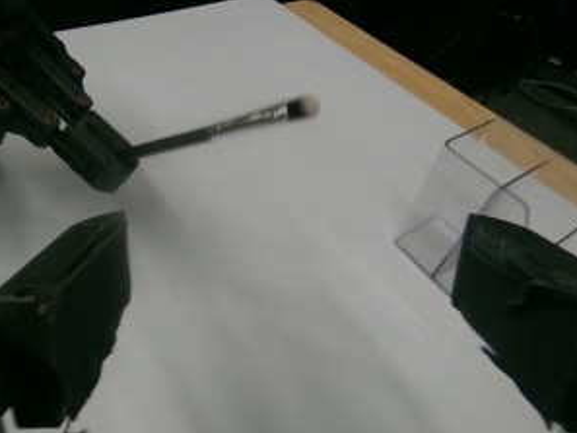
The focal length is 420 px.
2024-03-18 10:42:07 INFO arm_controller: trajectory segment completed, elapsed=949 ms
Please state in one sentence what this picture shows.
A dark robotic gripper holds a slender brush above a white surface, with a clear plastic compartmented container on the right and dark gripper fingers in the foreground.
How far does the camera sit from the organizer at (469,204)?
27.9 cm
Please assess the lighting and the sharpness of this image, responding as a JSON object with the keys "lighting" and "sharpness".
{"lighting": "dim", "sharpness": "somewhat blurry"}
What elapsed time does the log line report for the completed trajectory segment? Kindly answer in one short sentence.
The reported elapsed time is 949 ms.
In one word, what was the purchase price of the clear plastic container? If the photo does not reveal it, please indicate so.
Unknown
